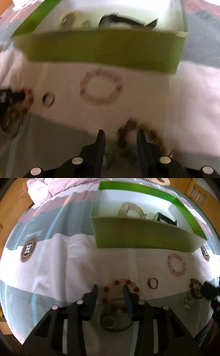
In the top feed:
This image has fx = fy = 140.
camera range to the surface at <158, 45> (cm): 15
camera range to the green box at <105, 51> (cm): 18
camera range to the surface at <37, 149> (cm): 17
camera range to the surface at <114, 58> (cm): 19
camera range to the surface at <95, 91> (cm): 19
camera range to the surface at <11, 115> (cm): 20
